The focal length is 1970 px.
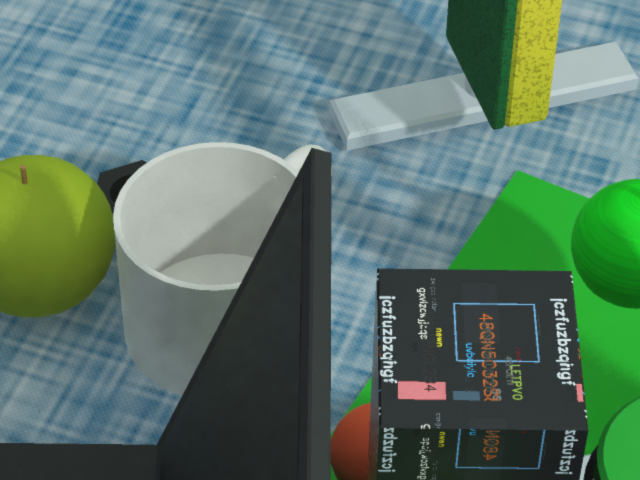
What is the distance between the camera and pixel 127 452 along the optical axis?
2.818 ft

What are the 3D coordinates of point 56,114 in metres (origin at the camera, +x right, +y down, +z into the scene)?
(-0.137, -0.065, 1.024)

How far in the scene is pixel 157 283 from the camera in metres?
0.848

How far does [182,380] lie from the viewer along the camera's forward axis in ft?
2.919

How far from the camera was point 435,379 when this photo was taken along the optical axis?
2.189 feet

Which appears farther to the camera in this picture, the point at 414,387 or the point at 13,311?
the point at 13,311

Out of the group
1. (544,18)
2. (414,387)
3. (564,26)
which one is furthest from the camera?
(564,26)

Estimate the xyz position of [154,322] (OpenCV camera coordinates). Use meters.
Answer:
(-0.073, 0.036, 0.869)

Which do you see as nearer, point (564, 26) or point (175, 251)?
point (175, 251)

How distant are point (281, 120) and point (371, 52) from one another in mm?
72

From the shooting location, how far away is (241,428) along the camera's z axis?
2.374 feet

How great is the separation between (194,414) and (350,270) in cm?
17.1

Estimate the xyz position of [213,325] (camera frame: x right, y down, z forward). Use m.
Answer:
(-0.046, 0.037, 0.857)

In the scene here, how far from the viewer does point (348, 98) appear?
101.4 cm

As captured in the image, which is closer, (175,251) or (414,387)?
(414,387)

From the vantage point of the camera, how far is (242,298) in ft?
2.540

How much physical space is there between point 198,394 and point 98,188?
14.7 cm

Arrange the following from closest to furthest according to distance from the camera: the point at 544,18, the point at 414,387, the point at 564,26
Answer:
the point at 414,387 < the point at 544,18 < the point at 564,26

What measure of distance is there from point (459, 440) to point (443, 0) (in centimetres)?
47.5

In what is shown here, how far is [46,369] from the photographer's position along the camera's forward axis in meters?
0.908

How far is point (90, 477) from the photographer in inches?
33.45

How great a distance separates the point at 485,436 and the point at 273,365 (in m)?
0.087

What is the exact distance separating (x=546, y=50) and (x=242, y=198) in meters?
0.157
